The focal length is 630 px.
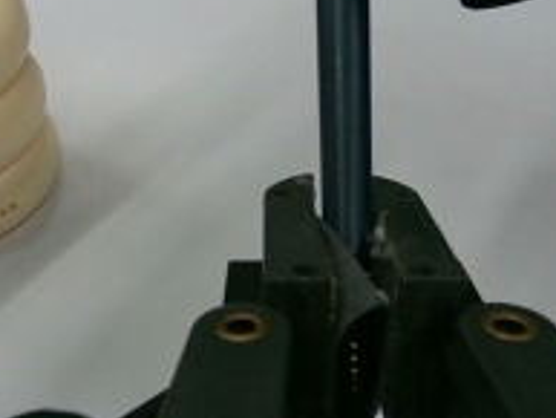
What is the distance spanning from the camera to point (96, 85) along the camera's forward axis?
364 millimetres

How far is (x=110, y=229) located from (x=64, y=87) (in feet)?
0.389

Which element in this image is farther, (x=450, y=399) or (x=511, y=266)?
(x=511, y=266)

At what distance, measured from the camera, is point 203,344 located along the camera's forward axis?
0.222 ft

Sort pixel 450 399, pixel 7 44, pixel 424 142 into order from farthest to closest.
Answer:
pixel 424 142 > pixel 7 44 > pixel 450 399

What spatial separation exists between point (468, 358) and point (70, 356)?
0.206 metres

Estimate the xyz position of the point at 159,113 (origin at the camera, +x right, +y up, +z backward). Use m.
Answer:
(-0.066, 0.053, -0.348)

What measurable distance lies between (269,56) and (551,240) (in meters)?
0.201

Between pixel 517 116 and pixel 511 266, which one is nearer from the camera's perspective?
pixel 511 266

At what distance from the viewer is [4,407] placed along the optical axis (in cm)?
22.6

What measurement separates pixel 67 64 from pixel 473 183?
24.7cm

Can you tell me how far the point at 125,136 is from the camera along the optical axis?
0.332 meters

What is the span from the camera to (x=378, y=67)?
39.0 cm

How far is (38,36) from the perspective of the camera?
39.9 centimetres

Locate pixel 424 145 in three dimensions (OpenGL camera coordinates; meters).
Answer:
(0.080, 0.035, -0.339)

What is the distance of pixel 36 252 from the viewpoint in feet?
0.907

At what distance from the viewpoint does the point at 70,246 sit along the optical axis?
279 mm

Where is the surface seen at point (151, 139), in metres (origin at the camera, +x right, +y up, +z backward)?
(-0.067, 0.037, -0.332)

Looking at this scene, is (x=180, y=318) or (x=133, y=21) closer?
(x=180, y=318)

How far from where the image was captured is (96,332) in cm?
24.9

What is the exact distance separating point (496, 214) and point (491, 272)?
3.9 cm

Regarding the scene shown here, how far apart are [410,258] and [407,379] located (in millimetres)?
15

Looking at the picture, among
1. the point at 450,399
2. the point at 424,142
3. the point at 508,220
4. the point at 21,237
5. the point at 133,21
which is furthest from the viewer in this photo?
the point at 133,21
